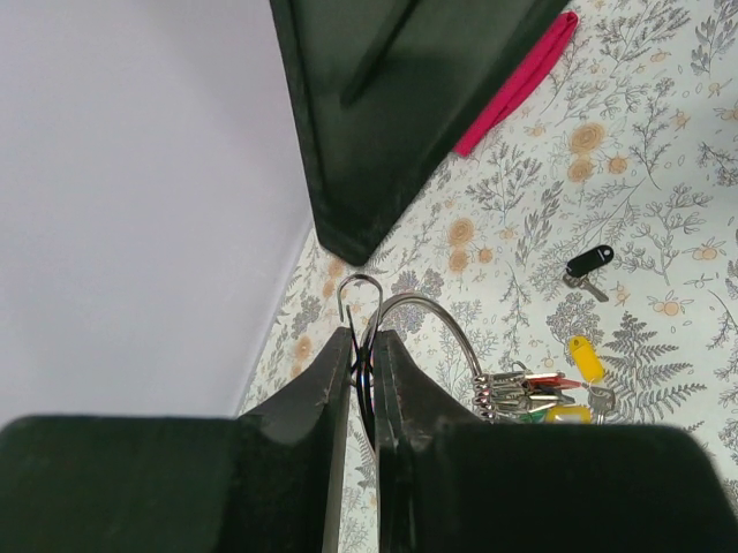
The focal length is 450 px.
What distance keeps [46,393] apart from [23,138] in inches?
13.85

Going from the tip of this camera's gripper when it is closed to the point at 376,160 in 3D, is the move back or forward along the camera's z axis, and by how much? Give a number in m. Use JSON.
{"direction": "back", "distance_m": 0.056}

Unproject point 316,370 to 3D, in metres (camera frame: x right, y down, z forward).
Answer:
(-0.013, 0.020, 0.103)

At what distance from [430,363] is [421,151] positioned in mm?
491

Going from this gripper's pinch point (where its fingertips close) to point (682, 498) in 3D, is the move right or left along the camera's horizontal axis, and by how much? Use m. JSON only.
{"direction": "right", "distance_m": 0.025}

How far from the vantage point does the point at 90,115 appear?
1.993 feet

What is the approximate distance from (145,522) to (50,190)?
716 millimetres

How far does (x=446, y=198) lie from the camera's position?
0.629 m

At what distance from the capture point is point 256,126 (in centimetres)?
76.5

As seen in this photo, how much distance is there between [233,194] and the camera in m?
0.763

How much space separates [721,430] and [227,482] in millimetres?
445

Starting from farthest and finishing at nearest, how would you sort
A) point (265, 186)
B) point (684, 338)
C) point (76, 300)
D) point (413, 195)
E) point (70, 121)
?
point (265, 186)
point (76, 300)
point (70, 121)
point (684, 338)
point (413, 195)

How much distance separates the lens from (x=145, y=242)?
2.250 ft

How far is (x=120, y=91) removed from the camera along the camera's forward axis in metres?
0.625

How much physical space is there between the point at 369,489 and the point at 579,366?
30.2 cm

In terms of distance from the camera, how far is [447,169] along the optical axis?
644 millimetres

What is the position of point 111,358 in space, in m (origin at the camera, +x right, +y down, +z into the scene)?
(-0.402, 0.118, 0.686)

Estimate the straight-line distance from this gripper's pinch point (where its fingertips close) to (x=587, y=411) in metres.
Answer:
0.350

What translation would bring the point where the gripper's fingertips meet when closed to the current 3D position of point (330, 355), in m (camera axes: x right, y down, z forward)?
(-0.007, 0.000, -0.035)

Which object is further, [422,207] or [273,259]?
[273,259]

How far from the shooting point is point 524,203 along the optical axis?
54.2cm

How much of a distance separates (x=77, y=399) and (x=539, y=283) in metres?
0.673

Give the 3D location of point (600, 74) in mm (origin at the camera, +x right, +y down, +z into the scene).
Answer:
(269, -246, 524)

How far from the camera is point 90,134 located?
61.1 cm

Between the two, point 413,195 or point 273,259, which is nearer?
point 413,195

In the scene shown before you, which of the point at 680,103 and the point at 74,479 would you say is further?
the point at 680,103

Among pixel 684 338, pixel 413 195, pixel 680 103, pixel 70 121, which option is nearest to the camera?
pixel 413 195
